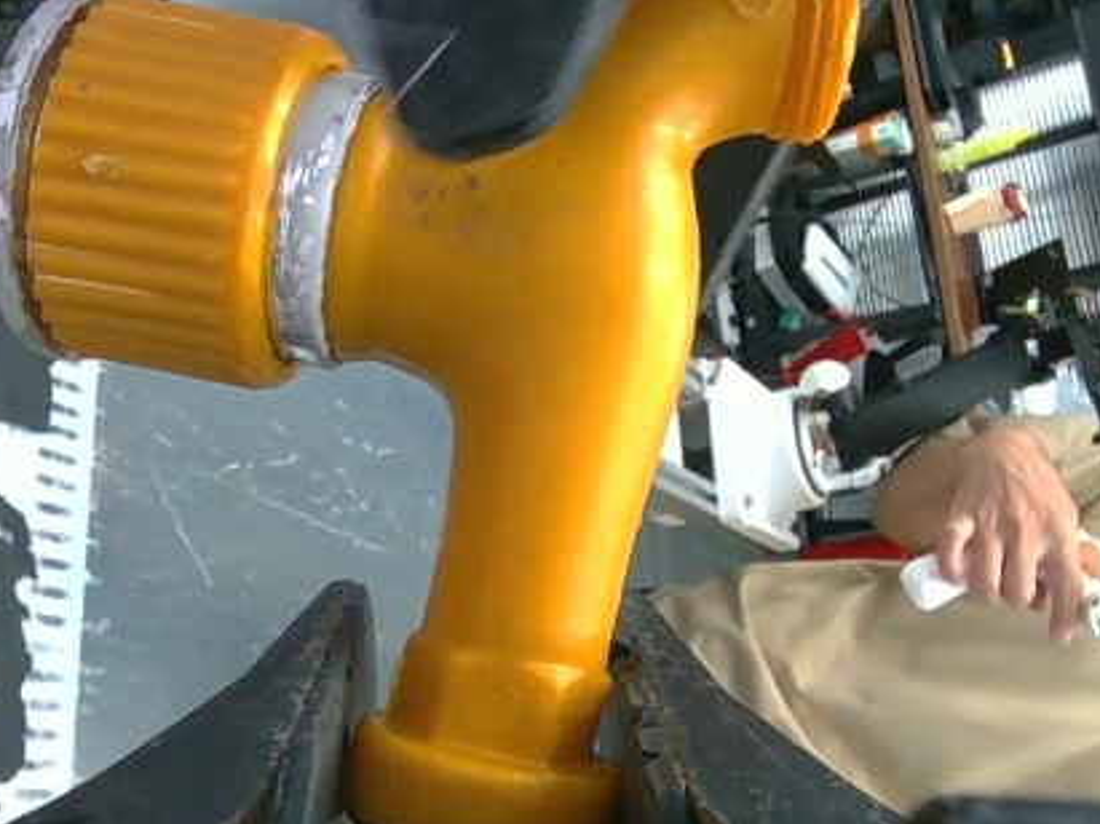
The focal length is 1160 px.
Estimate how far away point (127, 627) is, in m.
0.479
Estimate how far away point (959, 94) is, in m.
3.035
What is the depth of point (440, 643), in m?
0.107
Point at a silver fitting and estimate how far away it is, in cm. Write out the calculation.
Pixel: (330, 108)
Edges: (293, 359), (335, 76)
Apparent size = √((335 - 293)² + (359 - 76)²) = 286 px
Physical size ≈ 2.7 cm
Distance from the camera = focal length × physical size / apparent size = 1160 × 2.7 / 286 = 11.0 cm
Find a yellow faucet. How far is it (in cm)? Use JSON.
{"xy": [228, 234], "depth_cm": 10.3}
